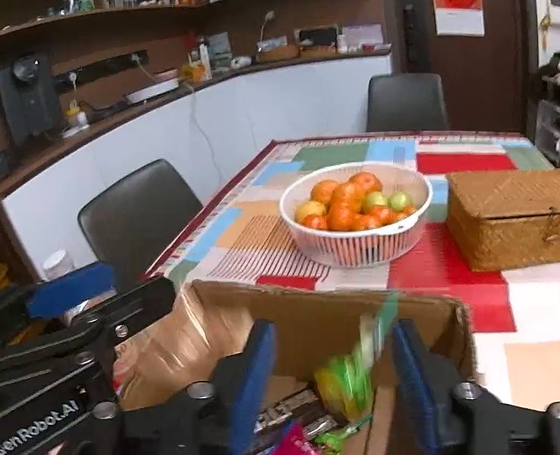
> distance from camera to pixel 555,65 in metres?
1.31 m
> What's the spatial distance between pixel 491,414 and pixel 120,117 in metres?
1.39 m
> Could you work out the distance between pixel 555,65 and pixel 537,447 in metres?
2.25 m
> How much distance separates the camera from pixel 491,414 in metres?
0.06 m
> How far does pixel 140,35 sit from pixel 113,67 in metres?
0.31 m
